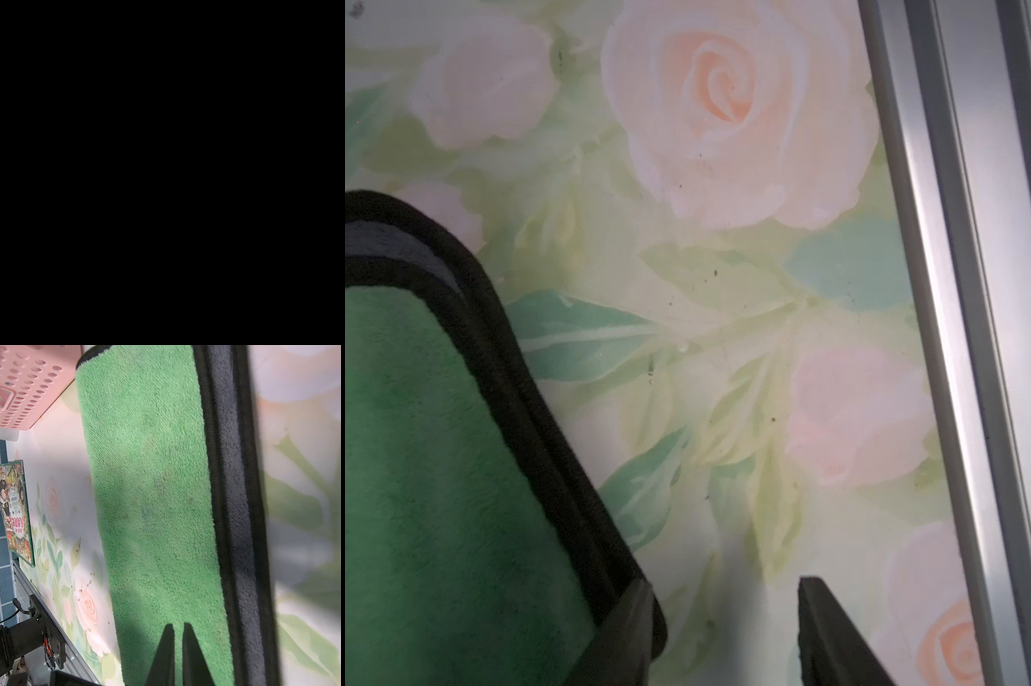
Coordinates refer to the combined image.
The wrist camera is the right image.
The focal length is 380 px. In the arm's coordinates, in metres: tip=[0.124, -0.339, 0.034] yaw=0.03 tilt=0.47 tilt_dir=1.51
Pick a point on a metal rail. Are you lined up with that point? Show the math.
Metal rail: pixel (1019, 297)
Where the gripper would land: (726, 530)
Gap right in the picture ≈ 0.097 m
Gap up in the picture ≈ 0.068 m
Picture right, in the arm's axes = (cos(yaw), sin(yaw)) = (cos(0.03), sin(0.03)) = (1.000, 0.030)
Picture up, in the arm's axes = (-sin(yaw), cos(yaw)) = (-0.030, 1.000)
Move = gap right · picture right + gap up · picture up = 0.097 · (1.000, 0.030) + 0.068 · (-0.030, 1.000) = (0.095, 0.071) m
New position = tip + move = (0.124, -0.339) + (0.095, 0.071) = (0.219, -0.268) m
Distance to move = √(0.095² + 0.071²) = 0.119 m
Lined up (within 0.02 m)? 0.119 ≥ 0.02, so no
